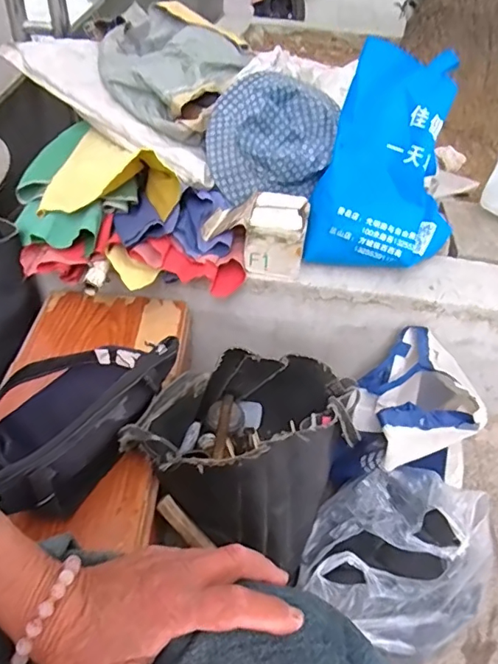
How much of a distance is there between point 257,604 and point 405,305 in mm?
672

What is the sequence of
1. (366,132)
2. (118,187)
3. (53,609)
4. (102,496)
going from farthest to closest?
1. (118,187)
2. (366,132)
3. (102,496)
4. (53,609)

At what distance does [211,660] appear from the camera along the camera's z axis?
11.40 inches

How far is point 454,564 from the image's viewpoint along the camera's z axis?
640 mm

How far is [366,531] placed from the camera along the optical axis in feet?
2.368

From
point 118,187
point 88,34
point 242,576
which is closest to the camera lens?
point 242,576

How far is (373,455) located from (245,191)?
51.0cm

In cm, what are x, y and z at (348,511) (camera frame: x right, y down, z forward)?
(14.4, 26.1, 75.2)

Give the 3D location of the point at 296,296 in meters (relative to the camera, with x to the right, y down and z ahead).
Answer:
(0.083, -0.062, 0.900)

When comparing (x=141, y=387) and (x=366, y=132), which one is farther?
(x=366, y=132)

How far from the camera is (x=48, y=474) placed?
0.575 m

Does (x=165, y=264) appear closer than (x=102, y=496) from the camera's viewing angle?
No

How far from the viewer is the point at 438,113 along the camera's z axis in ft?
2.667

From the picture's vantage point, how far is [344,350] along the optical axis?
0.952 m

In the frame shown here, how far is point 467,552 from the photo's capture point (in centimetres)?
64.3

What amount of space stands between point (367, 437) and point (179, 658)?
0.600 meters

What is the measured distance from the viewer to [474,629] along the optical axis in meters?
0.734

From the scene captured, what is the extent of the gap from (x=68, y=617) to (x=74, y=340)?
645 millimetres

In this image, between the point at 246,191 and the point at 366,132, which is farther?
the point at 246,191

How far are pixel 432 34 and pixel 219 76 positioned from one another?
0.715m

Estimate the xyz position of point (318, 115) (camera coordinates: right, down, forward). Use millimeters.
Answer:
(128, -398, 951)

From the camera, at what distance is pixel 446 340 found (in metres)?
0.919

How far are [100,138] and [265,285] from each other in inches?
19.58
